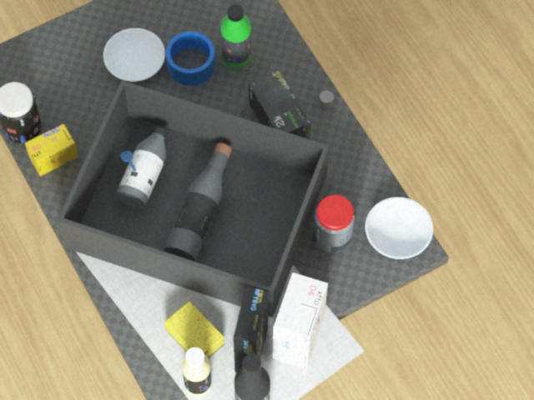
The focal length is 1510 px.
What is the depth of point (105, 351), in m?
3.31
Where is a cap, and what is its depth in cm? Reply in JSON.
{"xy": [326, 98], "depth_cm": 285.4}
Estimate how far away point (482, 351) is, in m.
3.31
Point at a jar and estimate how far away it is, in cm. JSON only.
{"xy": [334, 223], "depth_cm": 264.5}
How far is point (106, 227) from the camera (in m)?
2.75
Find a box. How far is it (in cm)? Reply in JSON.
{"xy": [251, 325], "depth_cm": 248.5}
